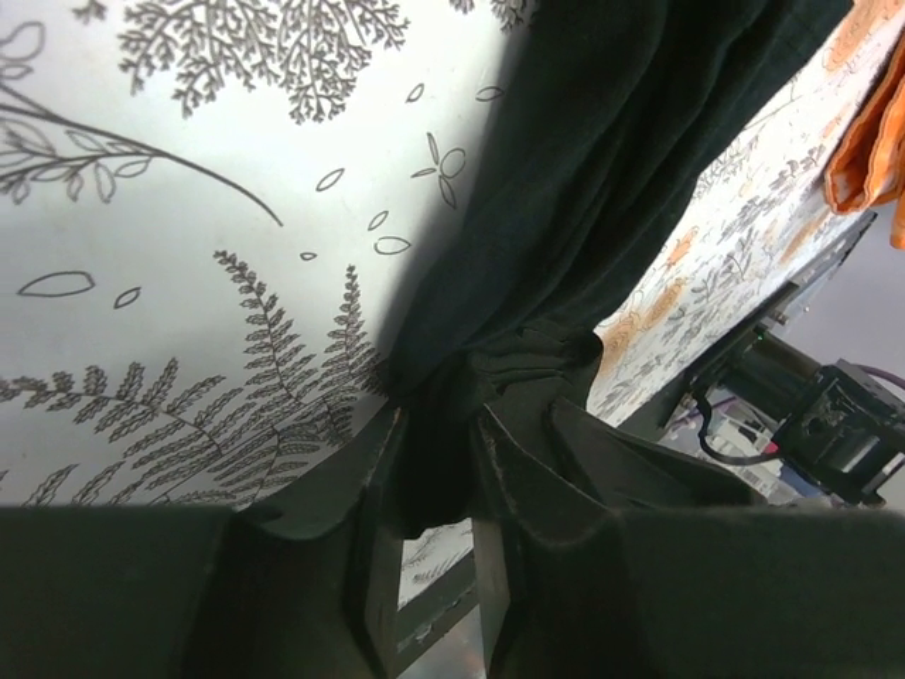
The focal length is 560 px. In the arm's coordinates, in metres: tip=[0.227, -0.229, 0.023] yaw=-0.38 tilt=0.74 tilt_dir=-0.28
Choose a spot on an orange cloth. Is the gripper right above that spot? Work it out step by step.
Orange cloth: at (866, 170)
Going straight down, the gripper lands at: (436, 411)
Gap right in the image ≈ 0.344 m
Gap up in the image ≈ -0.051 m (measured parallel to the ground, though from here the point appears above the landing spot)
Image right, in the arm's axes = (cos(yaw), sin(yaw)) = (cos(-0.38), sin(-0.38)) = (0.929, -0.371)
Image up, in the arm's axes = (-sin(yaw), cos(yaw)) = (0.371, 0.929)
Move = gap right × image right + gap up × image up = 0.344 × (0.929, -0.371) + (-0.051) × (0.371, 0.929) = (0.301, -0.175) m
Goal = tip + move = (0.227, -0.229) + (0.301, -0.175) = (0.528, -0.404) m
Length of the move = √(0.301² + (-0.175)²) = 0.348 m
Lined up (within 0.02 m)? 0.348 ≥ 0.02, so no
